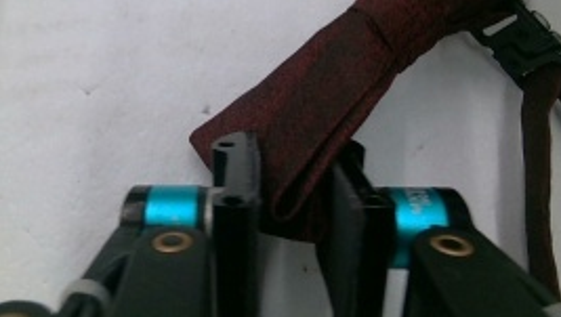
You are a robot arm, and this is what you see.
measured depth of the spot at pixel (351, 313) = 0.082 m
closer to viewer the spot at pixel (559, 74) vs the spot at pixel (461, 242) = The spot at pixel (461, 242)
the spot at pixel (429, 259) vs the spot at pixel (414, 101) farther = The spot at pixel (414, 101)
point-to-point distance the spot at pixel (143, 78)–the spot at pixel (559, 74) = 0.113 m
the spot at pixel (143, 78) camera distance = 0.134 m
straight-line distance the spot at pixel (351, 313) to the spot at pixel (461, 242) = 0.023 m
the spot at pixel (66, 181) distance from viewpoint = 0.127 m
the spot at pixel (66, 181) / the spot at pixel (429, 259) distance = 0.102 m
